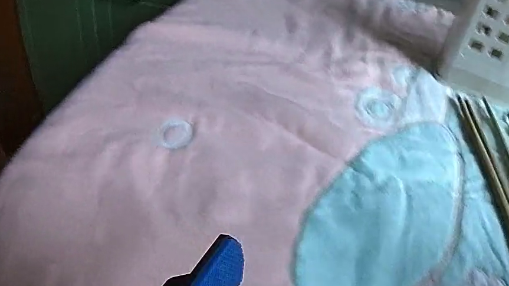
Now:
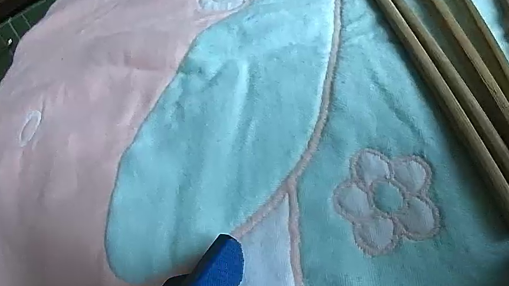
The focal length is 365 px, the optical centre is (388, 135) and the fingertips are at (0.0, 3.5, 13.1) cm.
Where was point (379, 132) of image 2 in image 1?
[483, 259]
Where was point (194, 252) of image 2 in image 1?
out of view
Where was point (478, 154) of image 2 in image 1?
out of view
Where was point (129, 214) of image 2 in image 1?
[315, 263]
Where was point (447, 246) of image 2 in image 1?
out of view
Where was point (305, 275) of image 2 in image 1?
out of view
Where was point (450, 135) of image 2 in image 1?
out of view
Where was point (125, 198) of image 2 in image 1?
[311, 249]
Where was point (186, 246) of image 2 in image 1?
out of view
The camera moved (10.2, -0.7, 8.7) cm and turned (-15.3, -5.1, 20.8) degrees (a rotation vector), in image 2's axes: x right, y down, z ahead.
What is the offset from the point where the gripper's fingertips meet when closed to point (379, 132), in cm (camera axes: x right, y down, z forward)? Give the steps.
Match in image 1: (483, 259)
Lens distortion: too large to triangulate
Depth ≈ 14.4 cm
Right of the camera = (x − centre x) × depth / focal length = (379 − 388) × 14.4 / 365 = -0.4 cm
Down from the camera = (y − centre y) × depth / focal length = (132 − 135) × 14.4 / 365 = -0.1 cm
Offset = (right, down, depth) − fingertips = (-0.4, -0.1, 14.4) − (0.0, 3.5, 13.1) = (-0.4, -3.6, 1.3) cm
Between the fingers? no
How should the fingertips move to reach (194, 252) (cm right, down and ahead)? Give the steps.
Match in image 1: out of view, so can't triangulate
Depth ≈ 11.4 cm
Right of the camera ≈ -7.1 cm
Down from the camera ≈ 4.3 cm
Offset = (right, down, depth) − fingertips = (-7.1, 4.3, 11.4) − (0.0, 3.5, 13.1) = (-7.1, 0.8, -1.7) cm
Between the fingers? no
